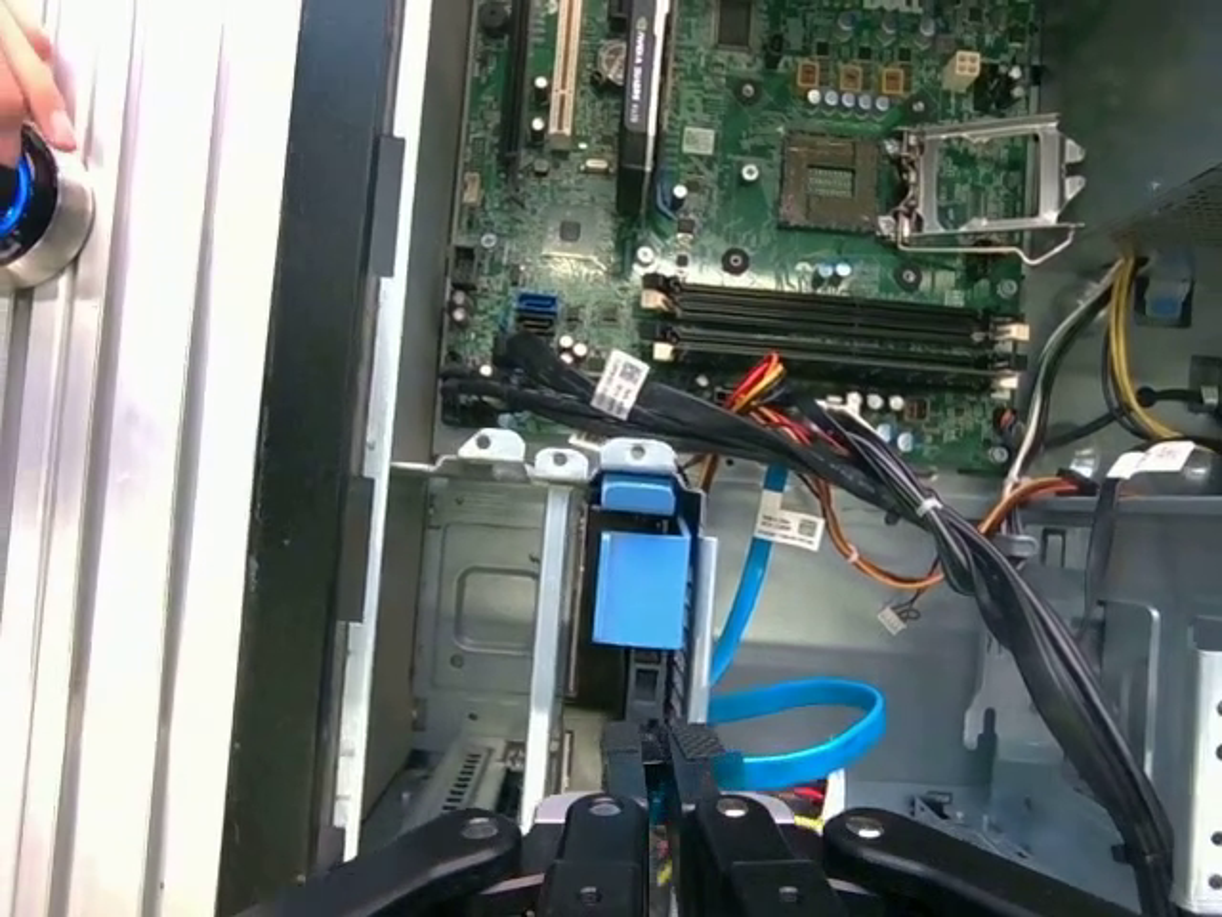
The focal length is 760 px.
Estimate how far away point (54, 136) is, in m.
0.312
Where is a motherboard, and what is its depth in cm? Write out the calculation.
Position in the image: (684, 190)
Endpoints: (456, 207), (1005, 236)
Apparent size = sqrt((1005 - 456)**2 + (236 - 207)**2) = 550 px
Actual size ~ 23.2 cm
Distance = focal length * actual size / apparent size = 760 * 23.2 / 550 = 32.1 cm
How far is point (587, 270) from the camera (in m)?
0.322
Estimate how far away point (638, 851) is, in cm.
10.2
